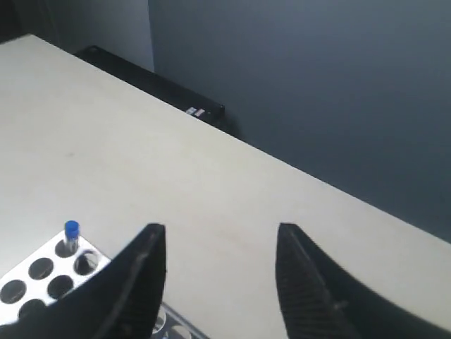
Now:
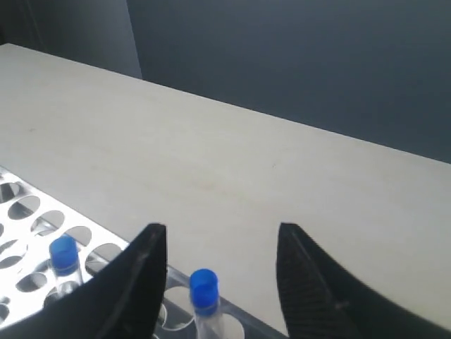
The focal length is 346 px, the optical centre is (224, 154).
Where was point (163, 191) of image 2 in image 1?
[193, 240]
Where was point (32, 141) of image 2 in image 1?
[74, 170]
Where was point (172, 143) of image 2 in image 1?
[199, 186]
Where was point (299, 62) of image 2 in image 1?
[311, 93]
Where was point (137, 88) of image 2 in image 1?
[165, 116]
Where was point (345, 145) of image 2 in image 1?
[349, 206]
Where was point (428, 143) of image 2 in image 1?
[417, 186]
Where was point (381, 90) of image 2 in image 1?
[383, 133]
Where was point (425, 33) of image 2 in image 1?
[431, 95]
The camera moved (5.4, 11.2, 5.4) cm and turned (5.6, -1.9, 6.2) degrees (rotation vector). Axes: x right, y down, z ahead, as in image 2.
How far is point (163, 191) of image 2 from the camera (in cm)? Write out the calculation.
In image 1: (193, 240)
Lens distortion: small
With the camera's turn undone = (193, 240) rotated by (-5.6, 1.9, -6.2) degrees = (215, 279)
Disparity in y = 279 − 191 = 88 px
Pixels from centre = 279 − 154 = 125 px
Depth = (focal length × move down − pixels from centre × move ahead) / disparity = (346 × 11.2 − 125 × 5.4) / 88 = (3875.2 − 675) / 88 = 3200.2 / 88 = 36.4 cm
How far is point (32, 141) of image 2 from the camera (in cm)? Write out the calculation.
In image 1: (74, 170)
Lens distortion: small
With the camera's turn undone = (74, 170) rotated by (-5.6, 1.9, -6.2) degrees = (90, 219)
Disparity in y = 219 − 141 = 78 px
Pixels from centre = 219 − 154 = 65 px
Depth = (focal length × move down − pixels from centre × move ahead) / disparity = (346 × 11.2 − 65 × 5.4) / 78 = (3875.2 − 351) / 78 = 3524.2 / 78 = 45.2 cm
